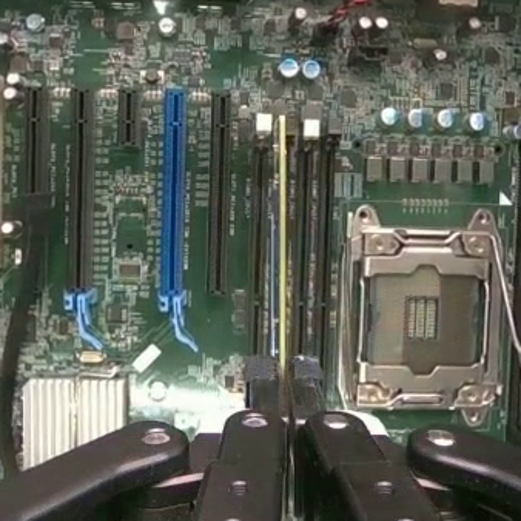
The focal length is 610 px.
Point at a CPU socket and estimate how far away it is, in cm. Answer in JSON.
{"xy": [421, 315], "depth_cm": 28.0}
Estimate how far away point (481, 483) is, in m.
0.091
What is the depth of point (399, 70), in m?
0.279
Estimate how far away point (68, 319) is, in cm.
27.4
